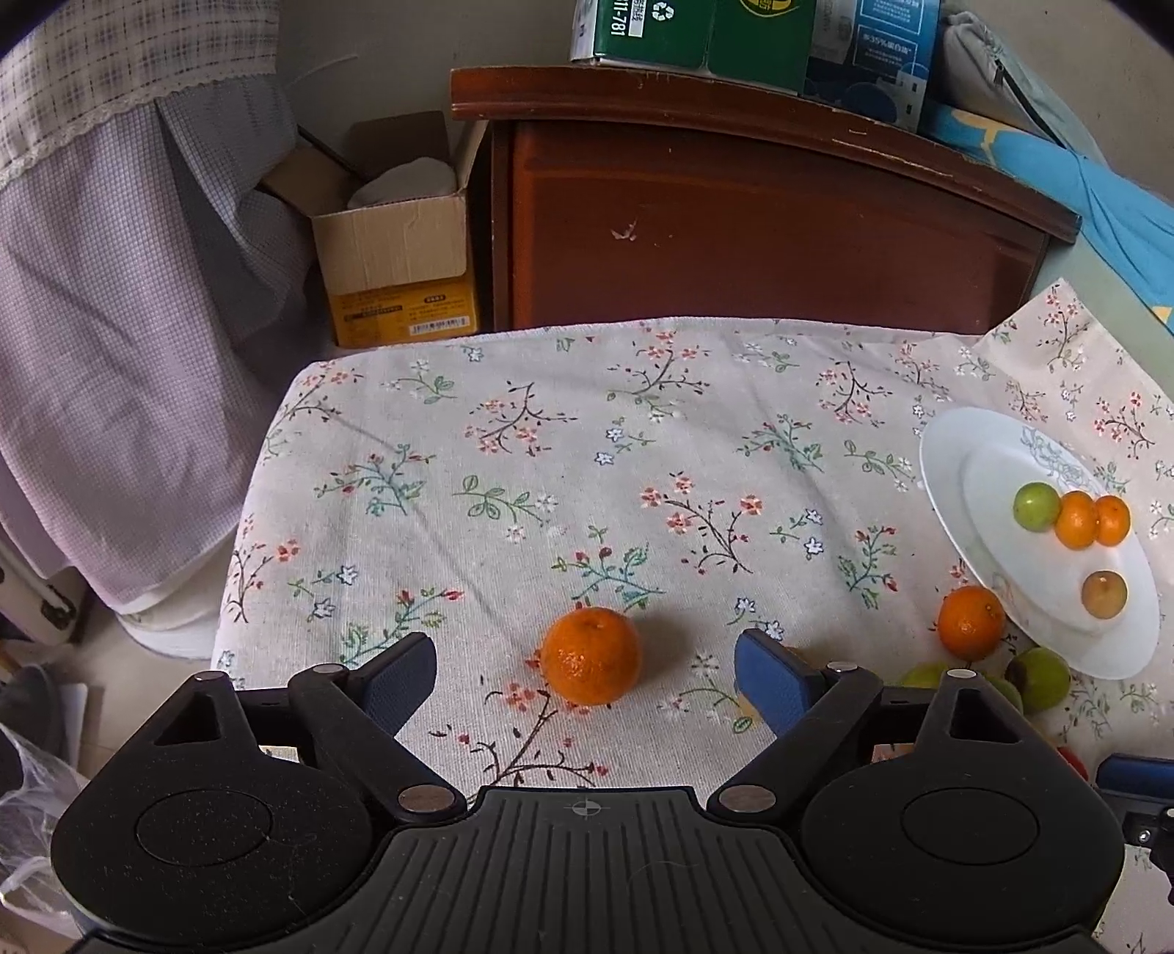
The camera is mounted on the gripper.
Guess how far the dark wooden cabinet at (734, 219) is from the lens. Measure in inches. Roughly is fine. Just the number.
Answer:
11
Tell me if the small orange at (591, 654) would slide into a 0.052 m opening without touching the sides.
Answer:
yes
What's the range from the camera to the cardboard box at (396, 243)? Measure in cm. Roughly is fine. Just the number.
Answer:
38
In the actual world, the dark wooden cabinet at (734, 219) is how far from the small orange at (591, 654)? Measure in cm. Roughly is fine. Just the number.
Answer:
26
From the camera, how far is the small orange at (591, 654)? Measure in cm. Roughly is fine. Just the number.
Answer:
16
